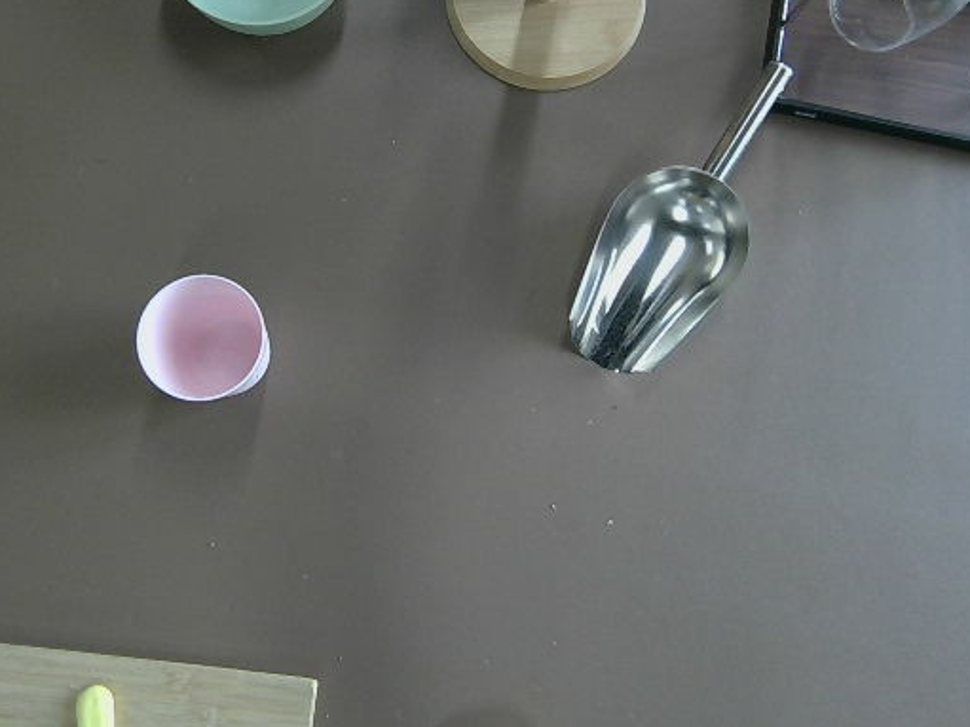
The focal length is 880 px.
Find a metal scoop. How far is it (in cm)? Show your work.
Pixel: (671, 245)
Edge pixels: (645, 176), (743, 259)
Size in pixels = sqrt((743 - 645)^2 + (259 - 176)^2) = 128 px
True size: about 8.7 cm
Distance from the camera = focal length * true size / size in pixels = 880 * 8.7 / 128 = 59.8 cm
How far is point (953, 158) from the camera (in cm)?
65.3
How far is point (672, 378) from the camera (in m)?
0.615
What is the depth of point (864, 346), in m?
0.624
